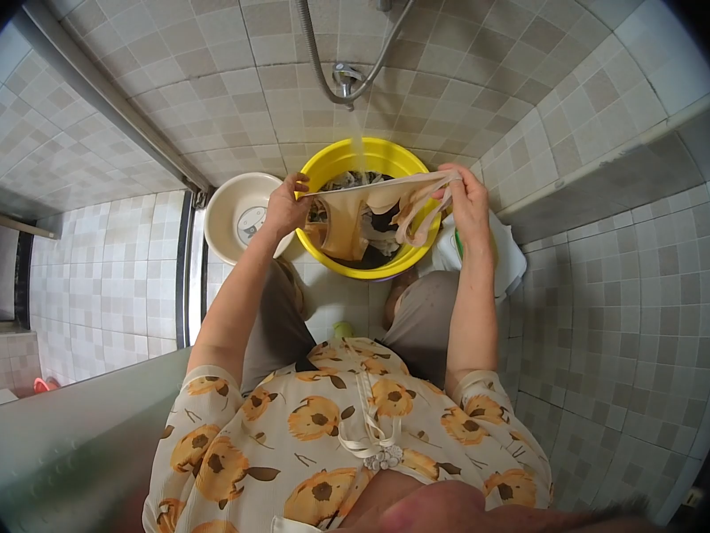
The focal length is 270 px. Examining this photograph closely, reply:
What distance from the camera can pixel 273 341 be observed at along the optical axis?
0.486 meters

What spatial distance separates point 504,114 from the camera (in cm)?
52.1

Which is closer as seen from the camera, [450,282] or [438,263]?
[450,282]

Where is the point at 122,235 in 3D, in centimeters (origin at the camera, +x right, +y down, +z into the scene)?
(-98.3, -14.4, 84.6)

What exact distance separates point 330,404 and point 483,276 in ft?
0.892

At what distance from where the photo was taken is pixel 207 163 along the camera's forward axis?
736mm

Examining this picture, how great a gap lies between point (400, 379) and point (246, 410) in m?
0.206

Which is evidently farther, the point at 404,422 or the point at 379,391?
the point at 379,391

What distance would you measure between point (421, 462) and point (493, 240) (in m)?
0.561

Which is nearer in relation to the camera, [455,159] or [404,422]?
[404,422]

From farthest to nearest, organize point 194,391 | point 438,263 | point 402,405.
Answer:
point 438,263 > point 402,405 > point 194,391

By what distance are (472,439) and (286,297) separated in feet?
1.378

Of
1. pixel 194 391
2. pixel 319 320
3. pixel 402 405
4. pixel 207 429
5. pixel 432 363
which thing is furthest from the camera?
pixel 319 320

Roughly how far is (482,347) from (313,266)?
0.685m

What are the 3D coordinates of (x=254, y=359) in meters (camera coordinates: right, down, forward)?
(-0.190, 0.176, 0.473)

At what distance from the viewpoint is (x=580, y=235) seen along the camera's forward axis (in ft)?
2.316

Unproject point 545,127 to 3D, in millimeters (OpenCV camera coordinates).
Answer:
(427, -314, 443)

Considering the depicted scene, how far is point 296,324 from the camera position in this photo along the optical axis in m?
0.535

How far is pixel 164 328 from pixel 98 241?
585 millimetres

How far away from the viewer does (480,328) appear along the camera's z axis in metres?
0.376

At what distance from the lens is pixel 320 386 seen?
0.324 metres

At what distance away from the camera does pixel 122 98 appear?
35.1 cm

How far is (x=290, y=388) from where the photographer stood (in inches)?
12.46
